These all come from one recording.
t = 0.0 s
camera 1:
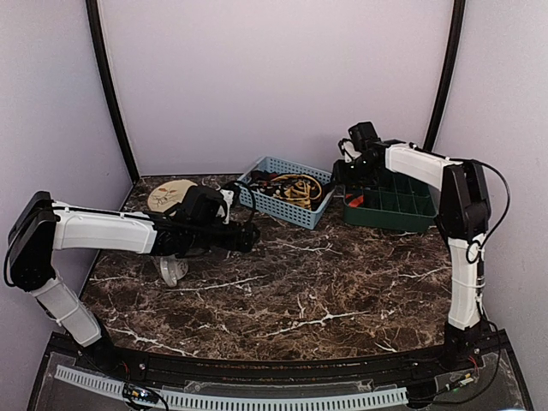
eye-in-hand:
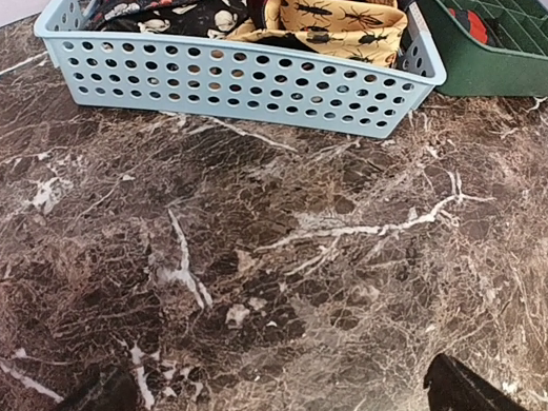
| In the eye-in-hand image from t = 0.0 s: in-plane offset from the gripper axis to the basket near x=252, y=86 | 2 cm to the left; 6 cm up |
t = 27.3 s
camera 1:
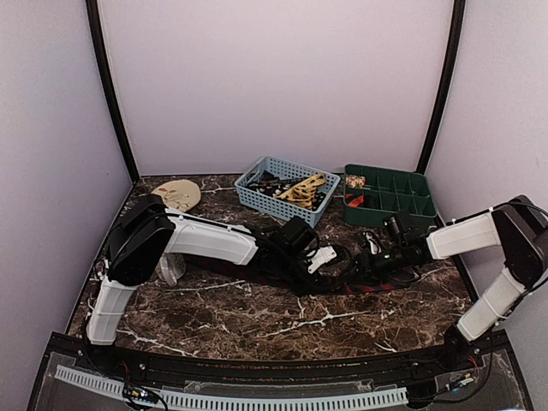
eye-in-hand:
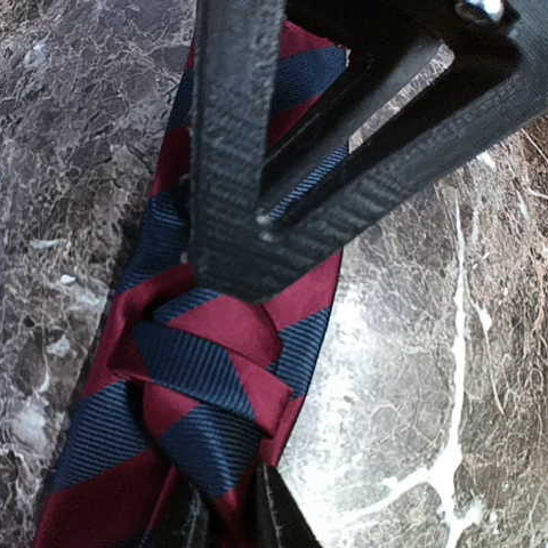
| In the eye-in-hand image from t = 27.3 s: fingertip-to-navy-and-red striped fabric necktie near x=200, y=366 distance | 3 cm |
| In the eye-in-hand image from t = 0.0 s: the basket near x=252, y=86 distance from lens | 24 cm |
